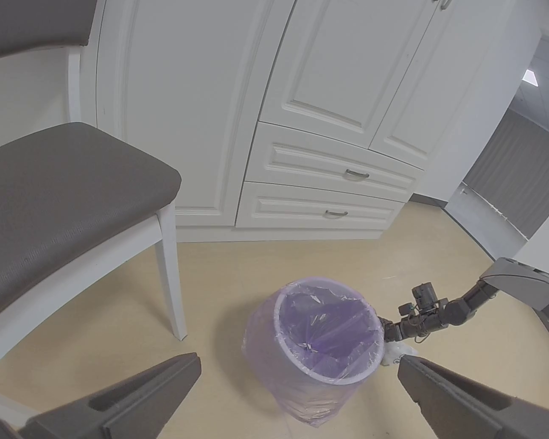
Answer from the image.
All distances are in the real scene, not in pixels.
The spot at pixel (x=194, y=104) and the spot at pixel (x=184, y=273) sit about 48.3 cm from each other.
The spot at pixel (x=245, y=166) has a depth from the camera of 64.6 cm.
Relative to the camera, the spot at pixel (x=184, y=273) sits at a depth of 66.5 cm.
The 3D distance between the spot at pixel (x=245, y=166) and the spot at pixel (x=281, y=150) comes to 11.3 cm.
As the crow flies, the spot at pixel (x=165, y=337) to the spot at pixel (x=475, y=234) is 290.1 cm.
